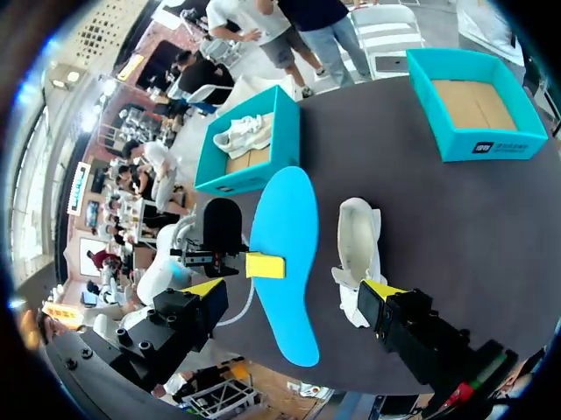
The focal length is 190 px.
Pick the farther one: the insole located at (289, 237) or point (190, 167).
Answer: Point (190, 167).
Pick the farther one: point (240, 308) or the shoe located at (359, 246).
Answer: Point (240, 308).
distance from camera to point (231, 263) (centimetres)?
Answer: 19.9 centimetres.
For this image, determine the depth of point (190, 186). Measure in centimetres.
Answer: 250.1 centimetres.
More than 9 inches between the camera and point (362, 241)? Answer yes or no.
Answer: Yes.
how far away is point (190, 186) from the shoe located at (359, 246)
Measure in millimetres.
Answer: 2768 millimetres.
